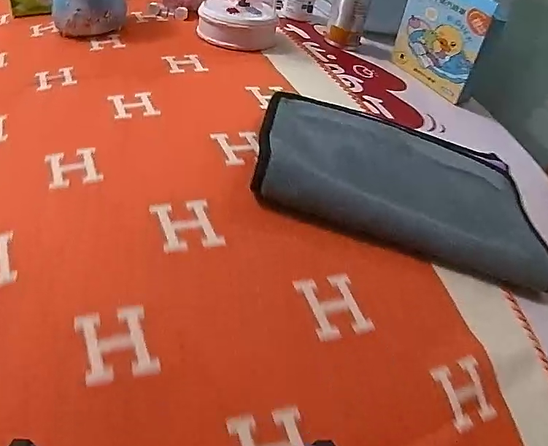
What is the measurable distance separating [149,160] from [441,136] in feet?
1.171

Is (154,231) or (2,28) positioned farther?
(2,28)

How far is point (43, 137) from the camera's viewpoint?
379 mm

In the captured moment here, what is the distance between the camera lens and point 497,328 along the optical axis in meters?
0.338

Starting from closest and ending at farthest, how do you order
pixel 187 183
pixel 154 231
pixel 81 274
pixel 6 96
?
pixel 81 274 → pixel 154 231 → pixel 187 183 → pixel 6 96

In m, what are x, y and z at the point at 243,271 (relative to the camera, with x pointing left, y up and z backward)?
(0.021, -0.034, -0.313)

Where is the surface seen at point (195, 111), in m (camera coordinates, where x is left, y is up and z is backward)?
(0.074, 0.114, -0.443)

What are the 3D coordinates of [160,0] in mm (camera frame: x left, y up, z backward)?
(147, 350, -618)

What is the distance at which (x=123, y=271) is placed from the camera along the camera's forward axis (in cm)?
29.2

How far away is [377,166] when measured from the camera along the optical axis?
41.9 cm

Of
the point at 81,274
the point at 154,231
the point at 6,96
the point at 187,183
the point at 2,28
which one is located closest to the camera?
the point at 81,274

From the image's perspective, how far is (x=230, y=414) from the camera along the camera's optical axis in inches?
9.49

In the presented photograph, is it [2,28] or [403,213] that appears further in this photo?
[2,28]

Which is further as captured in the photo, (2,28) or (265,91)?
(2,28)

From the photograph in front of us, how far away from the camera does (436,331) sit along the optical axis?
31.9cm

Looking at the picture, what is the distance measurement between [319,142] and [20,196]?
269 millimetres

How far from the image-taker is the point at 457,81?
23.35 inches

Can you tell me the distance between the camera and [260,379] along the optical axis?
0.260m

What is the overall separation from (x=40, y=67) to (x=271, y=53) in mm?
291

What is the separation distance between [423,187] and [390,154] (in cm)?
4.8

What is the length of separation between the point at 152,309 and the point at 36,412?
0.323 feet

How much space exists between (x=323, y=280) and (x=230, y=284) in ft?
0.226

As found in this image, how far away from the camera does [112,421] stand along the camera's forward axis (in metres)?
0.221
